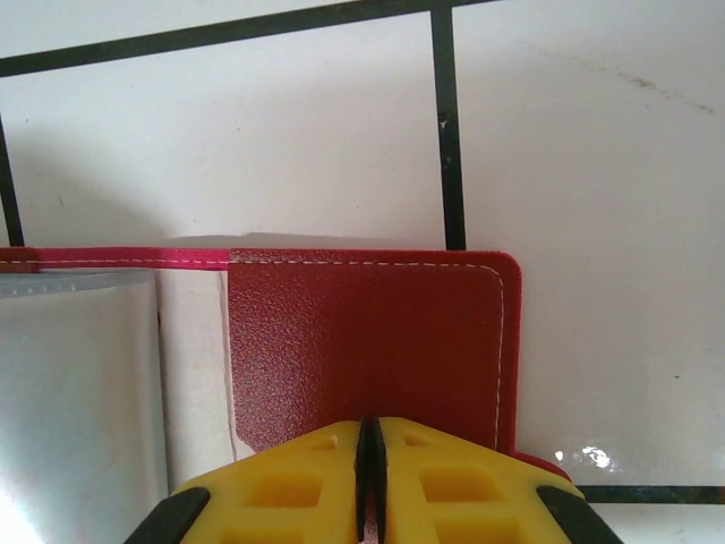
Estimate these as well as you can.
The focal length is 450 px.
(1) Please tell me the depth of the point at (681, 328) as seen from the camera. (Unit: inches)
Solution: The camera sees the point at (681, 328) at a depth of 3 in.
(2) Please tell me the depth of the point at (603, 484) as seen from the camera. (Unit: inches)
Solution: The camera sees the point at (603, 484) at a depth of 4 in.
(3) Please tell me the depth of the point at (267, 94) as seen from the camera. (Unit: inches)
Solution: The camera sees the point at (267, 94) at a depth of 4 in.
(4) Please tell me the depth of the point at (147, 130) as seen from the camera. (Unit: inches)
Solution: The camera sees the point at (147, 130) at a depth of 4 in.
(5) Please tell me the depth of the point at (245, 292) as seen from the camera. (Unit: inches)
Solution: The camera sees the point at (245, 292) at a depth of 4 in.
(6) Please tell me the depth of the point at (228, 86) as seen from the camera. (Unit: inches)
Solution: The camera sees the point at (228, 86) at a depth of 4 in.
